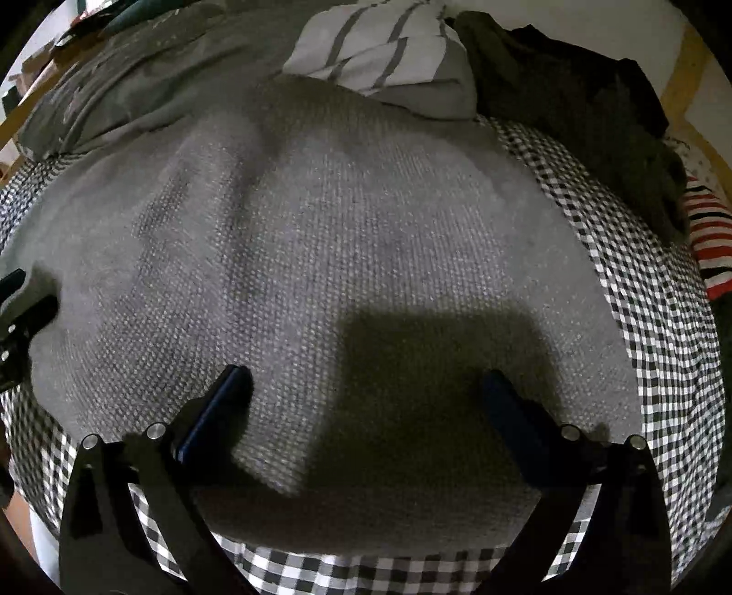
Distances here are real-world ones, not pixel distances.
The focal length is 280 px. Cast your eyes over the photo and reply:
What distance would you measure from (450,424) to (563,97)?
46.2cm

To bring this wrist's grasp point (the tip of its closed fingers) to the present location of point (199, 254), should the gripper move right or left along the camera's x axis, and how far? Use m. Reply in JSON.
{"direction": "left", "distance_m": 0.103}

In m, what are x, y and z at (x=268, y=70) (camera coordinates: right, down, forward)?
(-0.124, -0.290, 0.258)

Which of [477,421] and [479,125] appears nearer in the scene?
[477,421]

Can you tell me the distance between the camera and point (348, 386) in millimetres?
121

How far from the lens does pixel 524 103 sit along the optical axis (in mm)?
295

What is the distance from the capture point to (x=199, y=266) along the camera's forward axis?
0.147 meters

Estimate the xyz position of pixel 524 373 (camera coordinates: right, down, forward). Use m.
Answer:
(0.084, 0.040, 0.128)

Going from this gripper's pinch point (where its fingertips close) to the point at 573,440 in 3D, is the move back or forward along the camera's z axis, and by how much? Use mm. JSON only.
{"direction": "back", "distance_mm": 66}

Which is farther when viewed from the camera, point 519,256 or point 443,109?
point 443,109

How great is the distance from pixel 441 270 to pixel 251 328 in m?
0.108

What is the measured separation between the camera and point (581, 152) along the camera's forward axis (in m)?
0.266

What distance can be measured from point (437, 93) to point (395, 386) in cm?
33.9

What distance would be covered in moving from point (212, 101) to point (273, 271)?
0.328 m

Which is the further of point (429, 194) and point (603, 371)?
point (429, 194)

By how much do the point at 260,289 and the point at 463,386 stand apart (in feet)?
0.375

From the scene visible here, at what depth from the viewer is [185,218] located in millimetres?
165

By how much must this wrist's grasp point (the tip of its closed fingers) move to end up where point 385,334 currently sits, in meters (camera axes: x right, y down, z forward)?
(0.009, -0.019, 0.006)

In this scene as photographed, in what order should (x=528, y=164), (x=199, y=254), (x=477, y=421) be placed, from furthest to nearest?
(x=528, y=164) > (x=199, y=254) > (x=477, y=421)

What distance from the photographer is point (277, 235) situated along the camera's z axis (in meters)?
0.160

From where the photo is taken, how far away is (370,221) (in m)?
0.170

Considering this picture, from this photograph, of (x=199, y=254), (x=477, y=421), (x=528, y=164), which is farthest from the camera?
(x=528, y=164)

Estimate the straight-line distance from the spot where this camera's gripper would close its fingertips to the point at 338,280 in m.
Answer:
0.052

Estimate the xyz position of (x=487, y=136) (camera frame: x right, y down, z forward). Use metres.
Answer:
(0.148, -0.196, 0.280)

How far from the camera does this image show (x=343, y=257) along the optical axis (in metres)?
0.155

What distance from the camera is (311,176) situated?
18.7cm

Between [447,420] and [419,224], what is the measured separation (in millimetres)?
117
